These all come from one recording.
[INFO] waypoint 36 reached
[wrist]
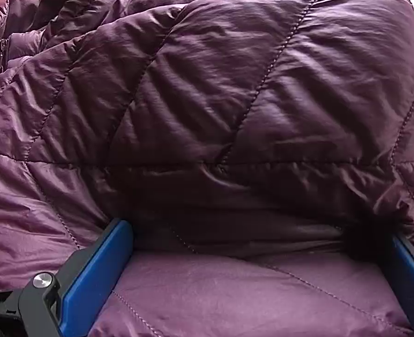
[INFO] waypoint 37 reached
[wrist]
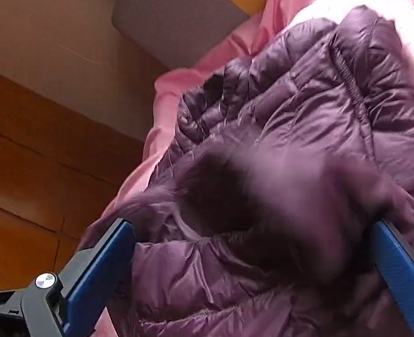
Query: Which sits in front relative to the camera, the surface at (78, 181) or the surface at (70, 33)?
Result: That's the surface at (70, 33).
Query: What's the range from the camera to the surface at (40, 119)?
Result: Roughly 59.6 in.
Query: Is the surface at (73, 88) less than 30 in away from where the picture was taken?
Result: no
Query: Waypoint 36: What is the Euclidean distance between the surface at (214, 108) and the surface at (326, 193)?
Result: approx 1.7 in
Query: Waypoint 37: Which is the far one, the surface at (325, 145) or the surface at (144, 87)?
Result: The farther one is the surface at (144, 87).
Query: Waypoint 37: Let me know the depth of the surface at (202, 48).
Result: The surface at (202, 48) sits about 38.9 in away.
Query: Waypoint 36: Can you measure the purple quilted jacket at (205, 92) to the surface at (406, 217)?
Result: Somewhere around 3.2 in.
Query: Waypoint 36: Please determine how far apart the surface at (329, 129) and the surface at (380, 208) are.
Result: ~1.2 in
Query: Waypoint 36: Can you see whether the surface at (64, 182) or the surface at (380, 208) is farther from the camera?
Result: The surface at (64, 182) is deeper.
